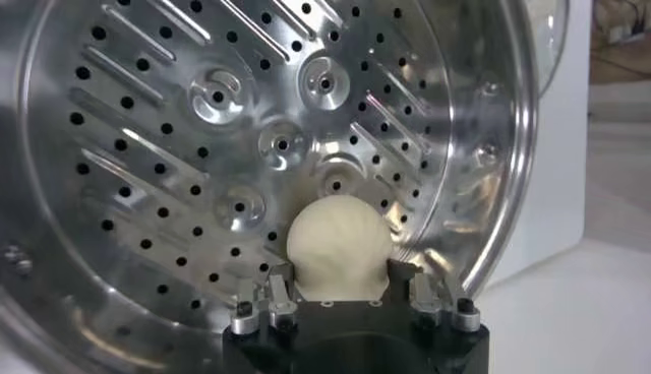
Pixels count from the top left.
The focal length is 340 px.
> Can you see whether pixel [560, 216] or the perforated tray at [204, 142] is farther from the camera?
pixel [560, 216]
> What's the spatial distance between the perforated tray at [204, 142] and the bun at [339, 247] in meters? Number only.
0.109
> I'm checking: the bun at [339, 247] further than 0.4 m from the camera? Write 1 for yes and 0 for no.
0
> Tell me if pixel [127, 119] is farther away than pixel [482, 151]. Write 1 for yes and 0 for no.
0
